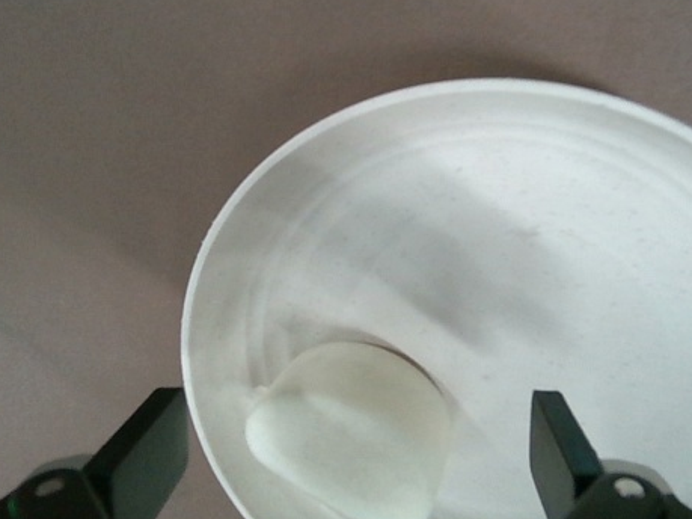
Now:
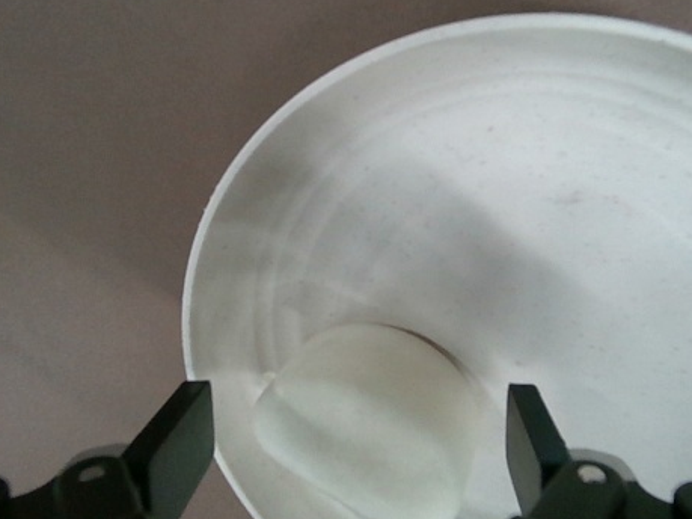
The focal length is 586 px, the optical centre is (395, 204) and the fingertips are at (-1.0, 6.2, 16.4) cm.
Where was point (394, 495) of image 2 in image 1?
[374, 498]
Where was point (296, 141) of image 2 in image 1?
[286, 179]
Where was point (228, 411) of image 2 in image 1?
[222, 421]
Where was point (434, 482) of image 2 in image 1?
[410, 485]
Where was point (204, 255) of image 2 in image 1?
[202, 282]
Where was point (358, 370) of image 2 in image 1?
[342, 384]
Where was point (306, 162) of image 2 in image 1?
[295, 197]
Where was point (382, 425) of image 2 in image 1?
[363, 434]
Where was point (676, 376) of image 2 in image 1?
[626, 389]
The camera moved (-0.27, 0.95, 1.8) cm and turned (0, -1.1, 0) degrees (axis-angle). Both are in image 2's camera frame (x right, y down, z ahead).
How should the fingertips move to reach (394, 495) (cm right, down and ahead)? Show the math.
Match in image 1: (374, 498)
Lens distortion: small, but the shift is too small to rely on once the turn is undone
Estimated depth ~ 15.5 cm
Right of the camera = (x - centre x) * depth / focal length = (394 - 395) * 15.5 / 586 = 0.0 cm
Down from the camera = (y - centre y) * depth / focal length = (495 - 204) * 15.5 / 586 = 7.7 cm
From the fingertips = (right, down, depth) - fingertips = (0.0, 7.7, 15.5) - (-1.0, 6.2, 16.4) = (1.0, 1.5, -0.9) cm
Between the fingers? maybe
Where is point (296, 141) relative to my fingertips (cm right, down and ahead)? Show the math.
Match in image 1: (286, 179)
Lens distortion: small
Corrected for the turn = (286, 179) rotated by (0, 1.1, 0) degrees = (298, 179)
Shift in y = 179 - 141 = 38 px
Pixels from centre = 179 - 204 = -25 px
Depth = (focal length * move down - pixels from centre * move ahead) / shift = (586 * 0.95 - (-25) * 1.8) / 38 = (556.7 - (-45)) / 38 = 601.7 / 38 = 15.8 cm
Right of the camera = (x - centre x) * depth / focal length = (296 - 395) * 15.8 / 586 = -2.7 cm
Down from the camera = (y - centre y) * depth / focal length = (141 - 204) * 15.8 / 586 = -1.7 cm
From the fingertips = (right, down, depth) - fingertips = (-2.7, -1.7, 15.8) - (-1.0, 6.2, 16.4) = (-1.7, -7.9, -0.6) cm
Between the fingers? no
